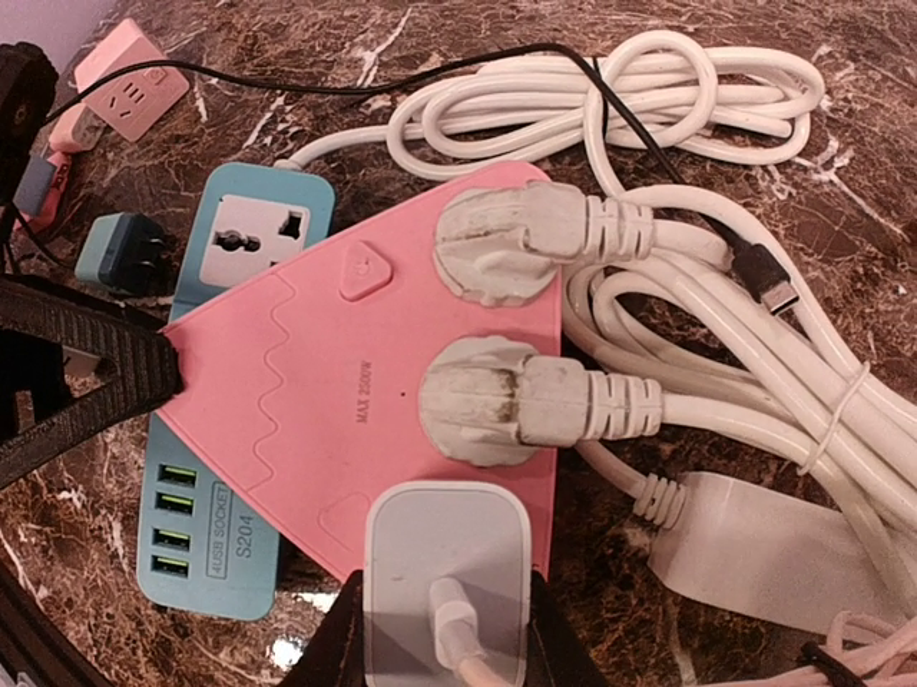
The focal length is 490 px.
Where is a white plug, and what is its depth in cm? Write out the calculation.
Location: (505, 239)
Endpoints: (434, 255), (654, 227)
Span in the image = sqrt((654 - 434)**2 + (255 - 227)**2) = 222 px
True span ~ 5.5 cm
Depth = focal length * true span / span in the image = 490 * 5.5 / 222 = 12.1 cm
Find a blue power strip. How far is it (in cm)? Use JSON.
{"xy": [208, 551], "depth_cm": 13.8}
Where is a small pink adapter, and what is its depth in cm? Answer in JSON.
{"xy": [307, 361], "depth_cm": 12.3}
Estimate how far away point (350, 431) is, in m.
0.121
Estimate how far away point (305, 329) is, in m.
0.124
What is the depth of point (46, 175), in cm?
26.4
